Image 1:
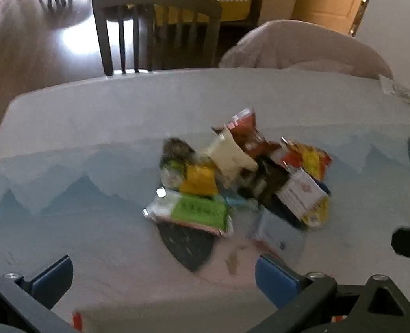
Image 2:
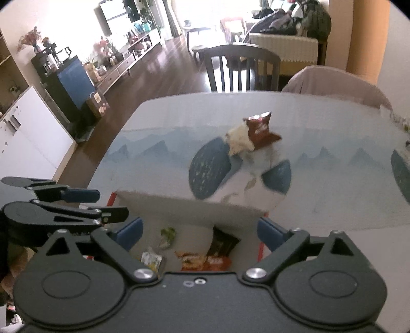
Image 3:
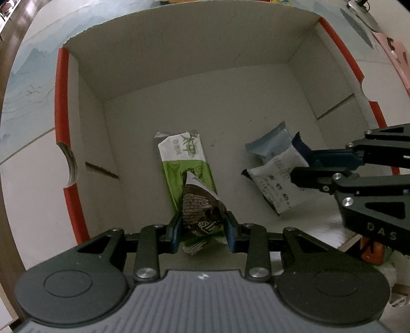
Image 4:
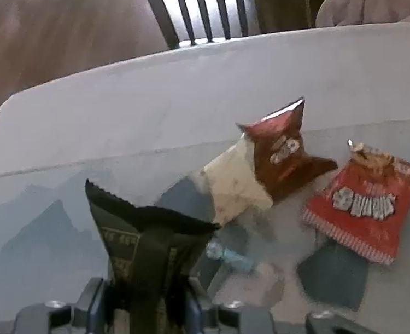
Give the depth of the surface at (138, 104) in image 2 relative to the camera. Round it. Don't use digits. Two hundred seventeen centimetres
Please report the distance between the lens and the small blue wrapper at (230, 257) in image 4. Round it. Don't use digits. Thirty-eight centimetres
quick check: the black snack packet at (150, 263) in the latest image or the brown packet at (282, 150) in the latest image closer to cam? The black snack packet
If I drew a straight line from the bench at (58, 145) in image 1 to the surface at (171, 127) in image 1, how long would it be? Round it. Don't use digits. Twenty centimetres
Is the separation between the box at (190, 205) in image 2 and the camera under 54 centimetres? Yes
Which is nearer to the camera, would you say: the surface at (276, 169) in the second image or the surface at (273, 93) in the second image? The surface at (276, 169) in the second image
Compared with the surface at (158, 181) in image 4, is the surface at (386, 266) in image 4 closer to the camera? Yes
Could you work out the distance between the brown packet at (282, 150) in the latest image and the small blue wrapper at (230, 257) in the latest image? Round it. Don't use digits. Eleven centimetres
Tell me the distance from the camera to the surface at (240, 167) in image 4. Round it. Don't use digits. Thirty-nine centimetres
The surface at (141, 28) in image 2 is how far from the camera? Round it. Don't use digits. Two hundred ninety-eight centimetres
